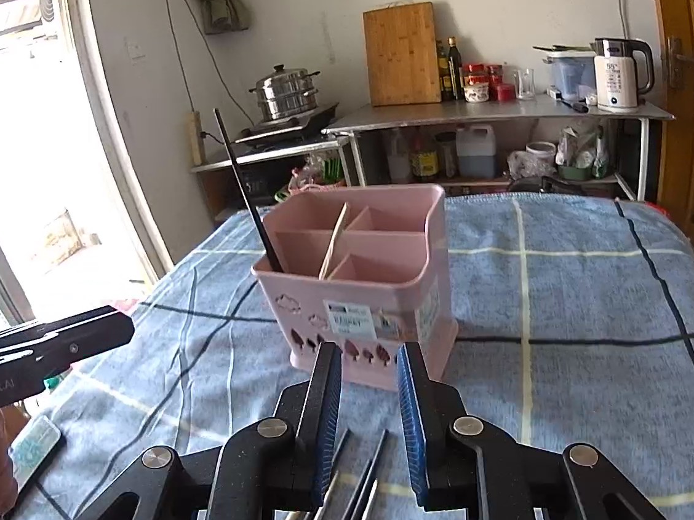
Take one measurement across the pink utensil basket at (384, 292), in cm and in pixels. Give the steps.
Physical span ~ 17.0 cm
Edge pixels: (344, 188), (363, 383)
Span in pixels = sqrt((363 - 344)**2 + (383 - 188)**2) = 196 px
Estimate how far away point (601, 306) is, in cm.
31.5
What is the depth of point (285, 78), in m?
1.32
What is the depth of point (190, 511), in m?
0.06
